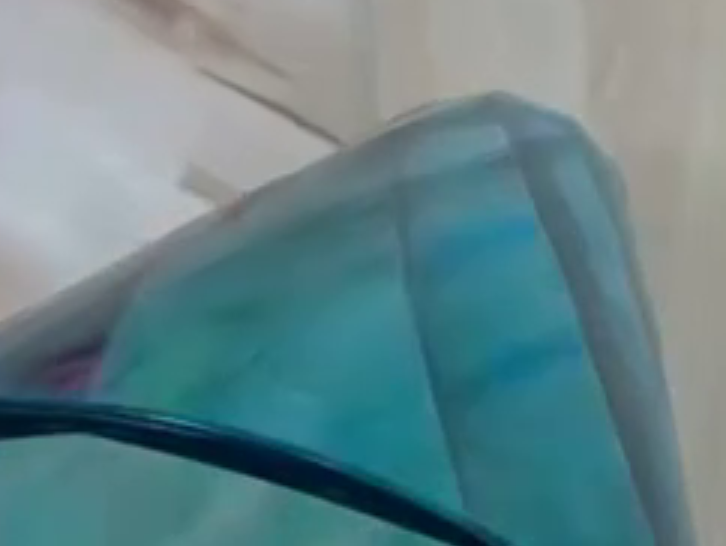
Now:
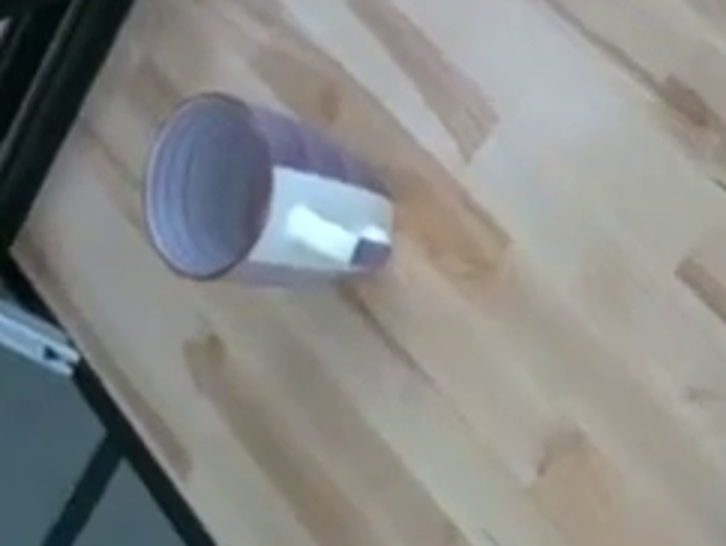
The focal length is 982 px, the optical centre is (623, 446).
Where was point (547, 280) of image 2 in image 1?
[26, 232]
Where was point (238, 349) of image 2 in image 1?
out of view
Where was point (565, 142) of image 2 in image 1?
[9, 65]
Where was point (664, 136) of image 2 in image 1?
[126, 33]
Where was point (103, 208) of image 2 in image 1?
out of view
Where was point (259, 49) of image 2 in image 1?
out of view
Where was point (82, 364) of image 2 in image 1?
out of view
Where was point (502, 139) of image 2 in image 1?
out of view
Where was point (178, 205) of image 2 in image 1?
out of view
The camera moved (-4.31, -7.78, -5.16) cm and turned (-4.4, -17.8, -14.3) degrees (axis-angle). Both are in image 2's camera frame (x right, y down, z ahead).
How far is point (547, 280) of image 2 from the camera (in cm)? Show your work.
In image 1: (26, 232)
Lens distortion: too large to triangulate
Depth by eye: about 48.8 cm
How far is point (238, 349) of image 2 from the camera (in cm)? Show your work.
In image 1: out of view, so can't triangulate
Depth by eye: about 58.9 cm
